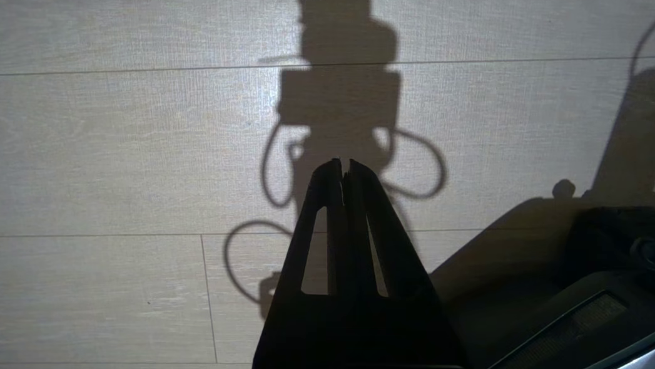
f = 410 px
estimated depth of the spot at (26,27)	43 cm.
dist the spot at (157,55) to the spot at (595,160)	51 cm.
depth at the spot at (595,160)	48 cm.
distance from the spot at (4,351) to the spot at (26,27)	45 cm.
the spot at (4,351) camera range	56 cm.
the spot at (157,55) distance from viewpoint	44 cm.
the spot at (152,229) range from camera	50 cm.
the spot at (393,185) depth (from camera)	49 cm.
